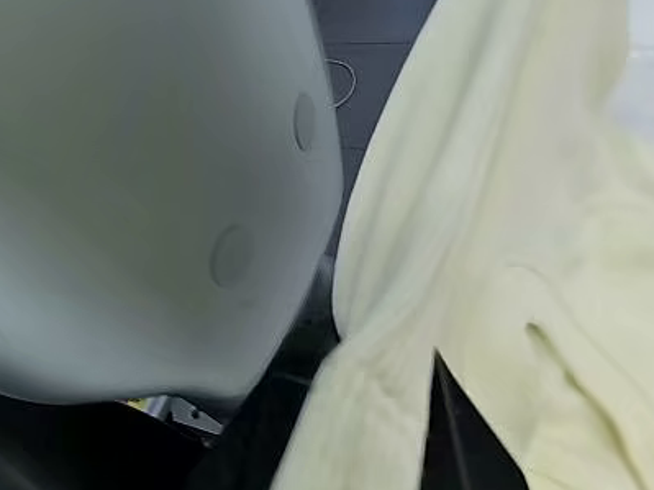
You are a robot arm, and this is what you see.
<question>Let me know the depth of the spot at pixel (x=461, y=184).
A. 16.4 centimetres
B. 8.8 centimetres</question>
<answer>B</answer>
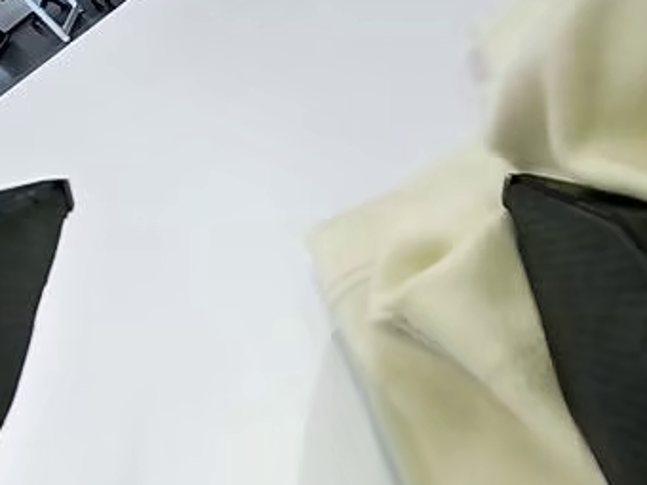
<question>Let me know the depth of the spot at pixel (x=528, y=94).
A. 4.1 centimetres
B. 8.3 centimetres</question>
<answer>B</answer>
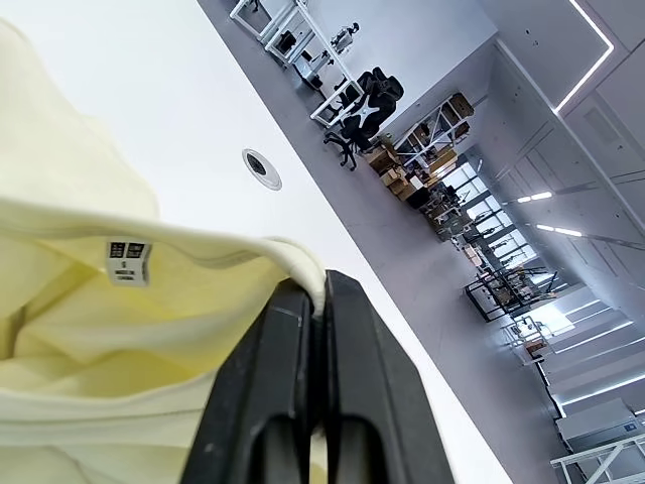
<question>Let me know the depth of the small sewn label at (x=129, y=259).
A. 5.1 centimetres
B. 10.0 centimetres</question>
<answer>B</answer>
